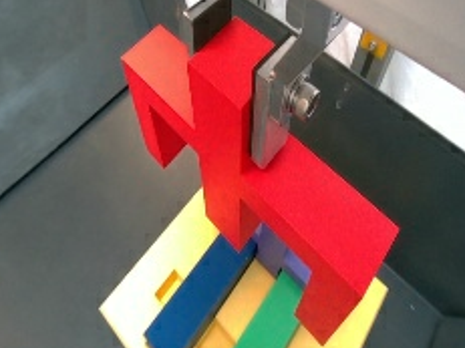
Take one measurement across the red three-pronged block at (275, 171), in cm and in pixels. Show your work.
Real span ≈ 16.0 cm
Edge pixels: (151, 31), (370, 278)
Span in the image = √((370 - 151)² + (278 - 31)²) = 330 px
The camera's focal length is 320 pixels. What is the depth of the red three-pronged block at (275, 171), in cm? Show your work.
Depth = focal length × real span / span in the image = 320 × 16.0 / 330 = 15.5 cm
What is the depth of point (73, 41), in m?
0.504
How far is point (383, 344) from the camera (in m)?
0.382
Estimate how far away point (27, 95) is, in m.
0.470
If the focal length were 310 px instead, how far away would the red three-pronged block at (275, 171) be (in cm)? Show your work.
Depth = focal length × real span / span in the image = 310 × 16.0 / 330 = 15.0 cm
